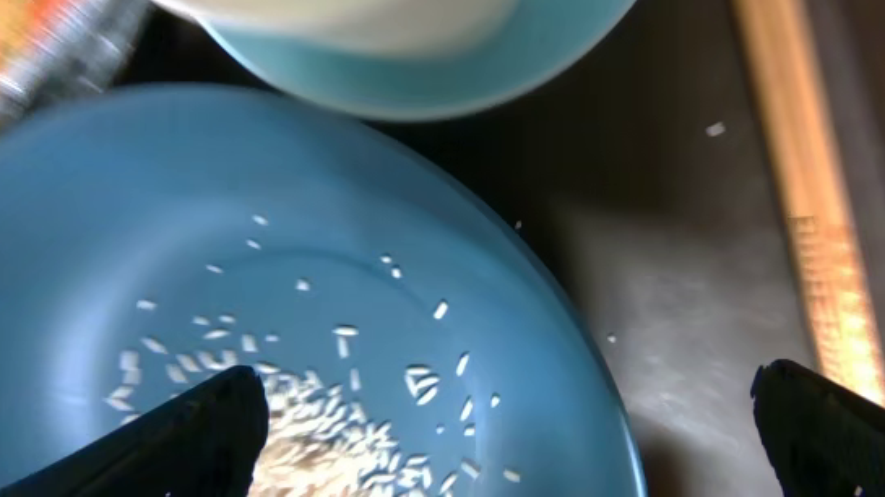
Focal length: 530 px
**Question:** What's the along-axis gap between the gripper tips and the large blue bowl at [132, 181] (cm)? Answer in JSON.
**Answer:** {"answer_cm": 6.6}

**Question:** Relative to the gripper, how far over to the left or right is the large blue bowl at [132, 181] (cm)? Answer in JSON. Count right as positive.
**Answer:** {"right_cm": -10.6}

